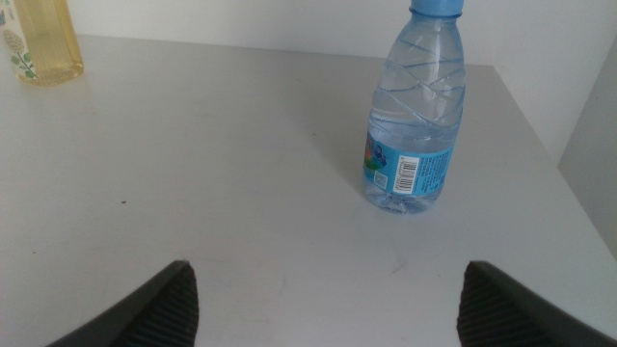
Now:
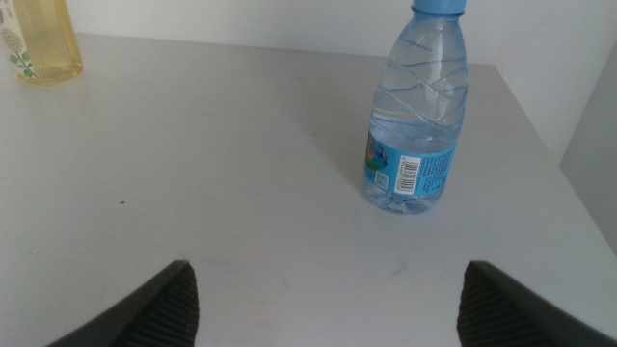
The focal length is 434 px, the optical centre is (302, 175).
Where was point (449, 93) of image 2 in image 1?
[447, 93]
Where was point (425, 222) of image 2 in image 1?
[424, 221]
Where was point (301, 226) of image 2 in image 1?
[300, 225]
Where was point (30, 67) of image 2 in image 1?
[31, 68]
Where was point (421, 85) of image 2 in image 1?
[419, 85]
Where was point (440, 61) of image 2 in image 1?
[437, 62]
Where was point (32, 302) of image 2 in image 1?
[34, 300]
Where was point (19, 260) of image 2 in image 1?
[21, 259]
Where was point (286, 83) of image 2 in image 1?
[286, 84]
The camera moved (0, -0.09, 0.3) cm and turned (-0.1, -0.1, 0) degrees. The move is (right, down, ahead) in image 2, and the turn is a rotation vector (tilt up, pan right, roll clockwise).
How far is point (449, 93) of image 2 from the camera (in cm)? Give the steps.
Match in image 1: (447, 93)
Lens distortion: small
Corrected for the turn = (447, 93) rotated by (0.1, 0.1, 0) degrees = (448, 92)
Shift in x = 448 - 449 = -1 px, too small to triangulate
Estimated depth ~ 27.8 cm
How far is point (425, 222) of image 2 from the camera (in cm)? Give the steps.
Match in image 1: (424, 221)
Lens distortion: small
Corrected for the turn = (424, 221) rotated by (0.1, 0.1, 0) degrees = (425, 220)
Shift in y = 220 - 222 = -2 px, too small to triangulate
Estimated depth ~ 33.7 cm
